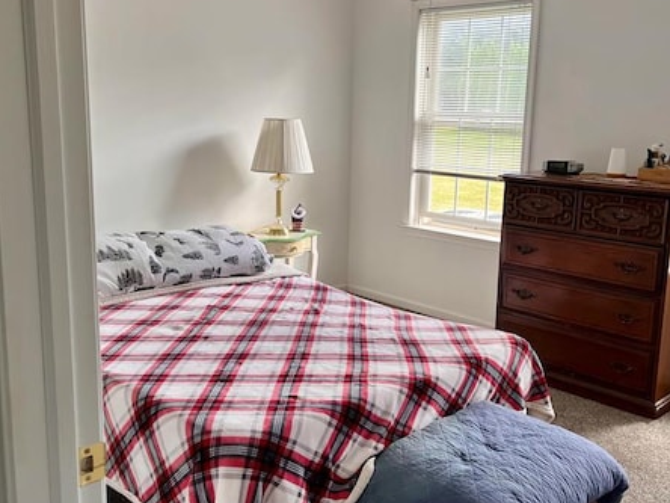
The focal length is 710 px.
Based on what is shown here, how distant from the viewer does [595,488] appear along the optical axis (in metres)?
2.21

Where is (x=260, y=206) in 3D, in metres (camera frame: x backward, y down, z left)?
(-4.87, -0.31, 0.51)

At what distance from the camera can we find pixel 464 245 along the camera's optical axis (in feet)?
15.5

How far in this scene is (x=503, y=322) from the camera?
4.00m

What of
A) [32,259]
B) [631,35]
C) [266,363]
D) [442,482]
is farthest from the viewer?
[631,35]

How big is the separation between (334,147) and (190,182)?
3.95 feet

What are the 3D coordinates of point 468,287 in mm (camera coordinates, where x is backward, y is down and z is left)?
(-4726, 241, -890)

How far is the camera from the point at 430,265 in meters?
4.94

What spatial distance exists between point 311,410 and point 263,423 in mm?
169

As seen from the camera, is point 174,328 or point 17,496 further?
point 174,328

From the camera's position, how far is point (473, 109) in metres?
4.58

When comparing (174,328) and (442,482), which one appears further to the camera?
(174,328)

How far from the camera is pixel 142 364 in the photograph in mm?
2538

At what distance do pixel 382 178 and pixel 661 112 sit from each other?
2.03m

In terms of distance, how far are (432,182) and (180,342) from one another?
264cm

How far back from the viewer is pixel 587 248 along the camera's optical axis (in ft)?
11.7

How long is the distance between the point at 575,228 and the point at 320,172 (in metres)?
2.11

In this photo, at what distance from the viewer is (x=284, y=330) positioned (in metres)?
2.95

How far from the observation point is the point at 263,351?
2.72 m

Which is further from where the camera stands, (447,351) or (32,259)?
(447,351)

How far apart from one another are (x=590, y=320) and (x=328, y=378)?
69.0 inches

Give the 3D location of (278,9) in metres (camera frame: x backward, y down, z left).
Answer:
(-4.70, -1.59, 0.37)

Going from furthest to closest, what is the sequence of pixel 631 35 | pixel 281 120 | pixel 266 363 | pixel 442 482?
1. pixel 281 120
2. pixel 631 35
3. pixel 266 363
4. pixel 442 482
